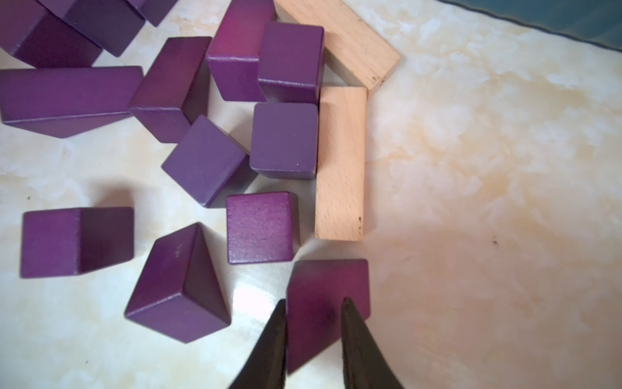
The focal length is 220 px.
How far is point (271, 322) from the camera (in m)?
0.08
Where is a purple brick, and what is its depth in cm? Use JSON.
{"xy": [171, 96], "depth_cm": 11.4}
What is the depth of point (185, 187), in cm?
10.0
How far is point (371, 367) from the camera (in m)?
0.06
